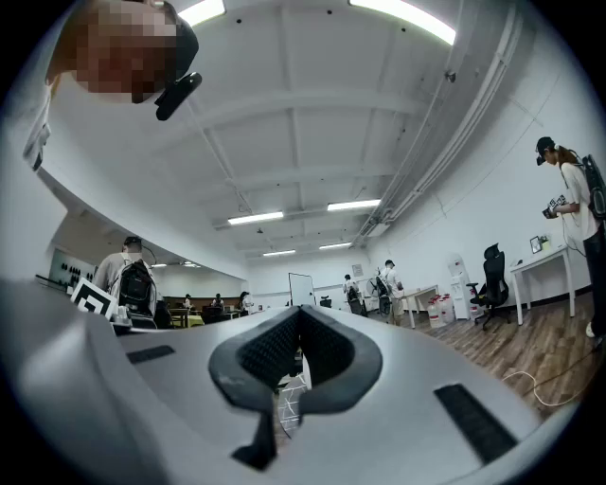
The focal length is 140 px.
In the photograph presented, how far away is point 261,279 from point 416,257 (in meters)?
5.612

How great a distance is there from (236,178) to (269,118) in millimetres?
1522

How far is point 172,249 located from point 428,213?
6.057 m

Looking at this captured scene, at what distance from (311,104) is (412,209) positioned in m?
3.479

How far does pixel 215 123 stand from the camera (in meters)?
1.776

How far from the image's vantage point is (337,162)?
2.917m

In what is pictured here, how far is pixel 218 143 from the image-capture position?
2.168 meters

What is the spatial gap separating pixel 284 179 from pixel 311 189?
837 mm

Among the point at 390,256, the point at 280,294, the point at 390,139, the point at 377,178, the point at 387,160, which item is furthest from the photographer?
the point at 280,294

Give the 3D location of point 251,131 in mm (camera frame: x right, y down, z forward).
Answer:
(-923, -1903, 2120)

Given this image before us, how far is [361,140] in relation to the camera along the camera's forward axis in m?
2.467

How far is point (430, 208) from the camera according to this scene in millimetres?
2654

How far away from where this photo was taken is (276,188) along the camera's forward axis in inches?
133.24

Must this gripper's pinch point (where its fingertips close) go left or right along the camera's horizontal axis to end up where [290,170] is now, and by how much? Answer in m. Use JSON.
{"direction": "left", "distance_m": 0.279}

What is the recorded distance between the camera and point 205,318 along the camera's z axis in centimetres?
227.8

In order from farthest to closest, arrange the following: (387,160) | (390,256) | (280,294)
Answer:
(280,294)
(390,256)
(387,160)

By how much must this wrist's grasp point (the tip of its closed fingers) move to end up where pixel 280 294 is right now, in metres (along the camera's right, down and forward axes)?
(-0.911, 2.286, 5.493)

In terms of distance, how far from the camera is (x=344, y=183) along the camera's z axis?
345.2cm

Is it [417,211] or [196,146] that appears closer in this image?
[196,146]

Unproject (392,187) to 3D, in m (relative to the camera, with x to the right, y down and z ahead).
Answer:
(2.293, -1.292, 3.191)

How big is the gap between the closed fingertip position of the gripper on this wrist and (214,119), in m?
2.939

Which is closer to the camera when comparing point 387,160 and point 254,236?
point 387,160

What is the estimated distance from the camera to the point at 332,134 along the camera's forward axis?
2355mm

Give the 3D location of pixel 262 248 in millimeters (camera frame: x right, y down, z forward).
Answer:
(-1673, 466, 5777)

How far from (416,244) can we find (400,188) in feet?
5.259

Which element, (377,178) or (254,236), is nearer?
(377,178)

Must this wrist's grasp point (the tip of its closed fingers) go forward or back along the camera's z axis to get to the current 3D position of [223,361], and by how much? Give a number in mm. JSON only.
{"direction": "back", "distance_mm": 63}
